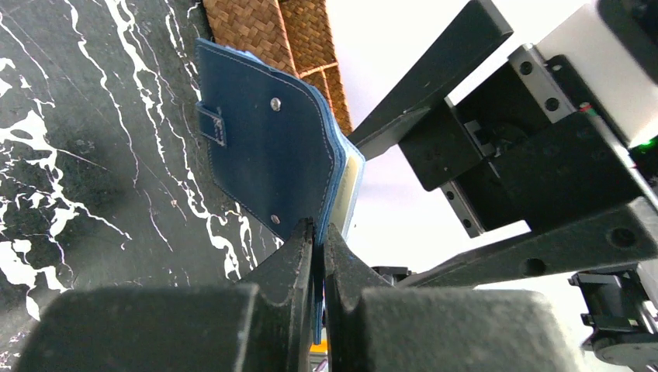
Of the spot at pixel [319, 148] and the card holder located at [264, 139], the camera is closer to the spot at pixel [319, 148].
In the real scene, the card holder located at [264, 139] and the spot at pixel [21, 297] are separated by 14.8 centimeters, point to point.
The front-to-back separation from the spot at pixel [517, 311] back to the spot at pixel [81, 284] is 16.5 centimeters.
Taking depth into account, the spot at pixel [84, 177] and the spot at pixel [319, 148] are 16.3 centimeters apart.
From the lens, the spot at pixel [84, 177] is about 20.7 centimeters away.
